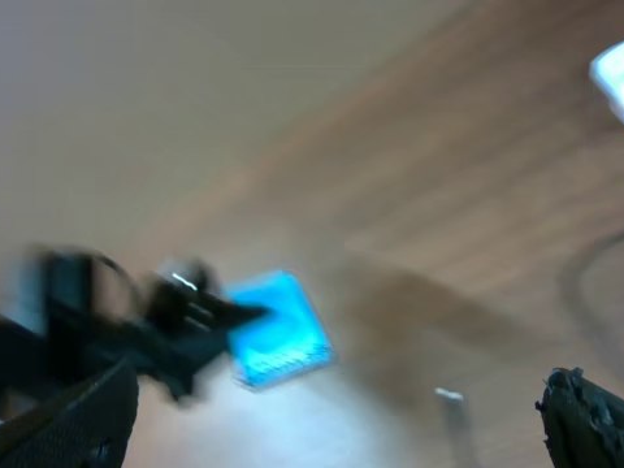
- From where the camera is, is the spot at [575, 228] the more distant one compared to the spot at [73, 154]? (yes/no)
- No
- For the log: distance between the spot at [73, 154] and the spot at [254, 397] (m)? Roughly is fine.
- About 0.44 metres
- Work out which of the spot at [356, 225] and the spot at [125, 248] is closer to the camera.
- The spot at [356, 225]
